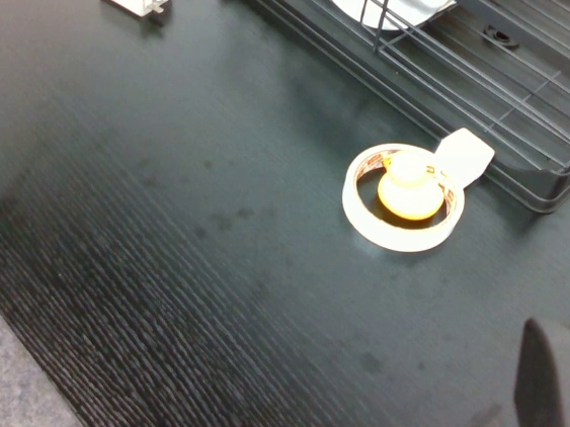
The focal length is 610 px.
Q: After the wrist spins the camera 180 degrees about its viewing axis, where does the tape roll appear, right or left?
A: Left
Q: If this photo were printed mirror-reversed across a two-page spread, which page would the tape roll be on, right or left?
A: Left
